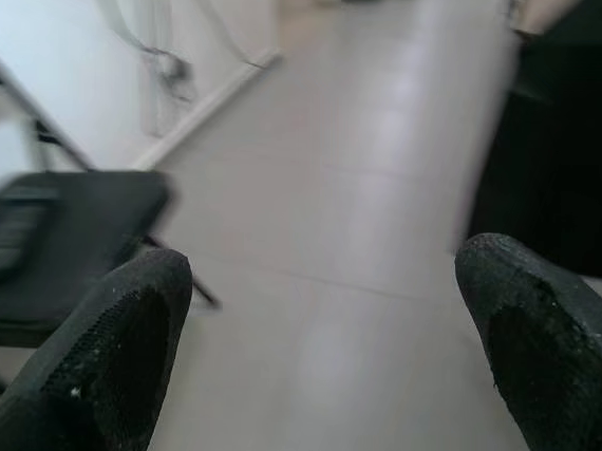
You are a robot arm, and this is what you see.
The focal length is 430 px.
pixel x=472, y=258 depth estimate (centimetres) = 9.6
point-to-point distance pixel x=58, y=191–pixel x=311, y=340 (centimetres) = 57.0
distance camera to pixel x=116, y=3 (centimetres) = 99.1
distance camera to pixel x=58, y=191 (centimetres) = 76.0
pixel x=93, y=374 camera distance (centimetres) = 6.1
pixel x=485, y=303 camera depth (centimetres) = 8.9
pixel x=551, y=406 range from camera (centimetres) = 7.0
